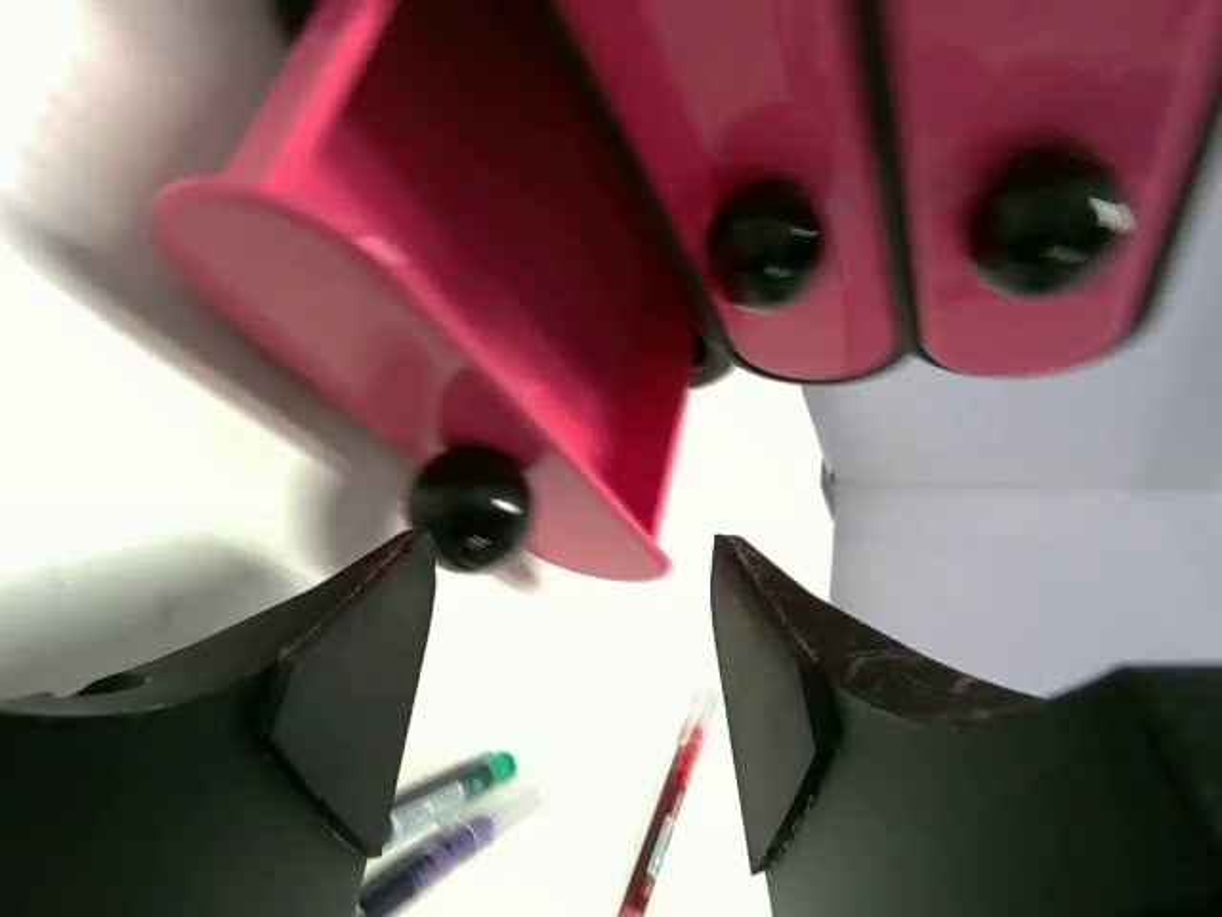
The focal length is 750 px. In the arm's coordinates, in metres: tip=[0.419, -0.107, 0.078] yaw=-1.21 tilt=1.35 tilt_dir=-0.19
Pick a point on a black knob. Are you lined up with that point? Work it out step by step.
Black knob: pixel (468, 497)
Spot straight below the gripper: (320, 546)
Offset right in the image ≈ 0.003 m
Offset up in the image ≈ 0.012 m
Image right, in the arm's axes = (cos(yaw), sin(yaw)) = (cos(-1.21), sin(-1.21)) = (0.353, -0.936)
Image up, in the arm's axes = (-sin(yaw), cos(yaw)) = (0.936, 0.353)
Move = offset right × image right + offset up × image up = 0.003 × (0.353, -0.936) + 0.012 × (0.936, 0.353) = (0.012, 0.001) m
New position = tip + move = (0.419, -0.107) + (0.012, 0.001) = (0.431, -0.106) m
Distance to move = √(0.012² + 0.001²) = 0.012 m
Lined up (within 0.02 m)? 0.012 < 0.02, so yes
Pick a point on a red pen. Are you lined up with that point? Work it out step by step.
Red pen: pixel (652, 858)
Spot straight below the gripper: (320, 546)
Offset right in the image ≈ 0.207 m
Offset up in the image ≈ -0.148 m
Image right, in the arm's axes = (cos(yaw), sin(yaw)) = (cos(-1.21), sin(-1.21)) = (0.353, -0.936)
Image up, in the arm's axes = (-sin(yaw), cos(yaw)) = (0.936, 0.353)
Move = offset right × image right + offset up × image up = 0.207 × (0.353, -0.936) + (-0.148) × (0.936, 0.353) = (-0.065, -0.246) m
New position = tip + move = (0.419, -0.107) + (-0.065, -0.246) = (0.354, -0.353) m
Distance to move = √((-0.065)² + (-0.246)²) = 0.254 m
Lined up (within 0.02 m)? 0.254 ≥ 0.02, so no
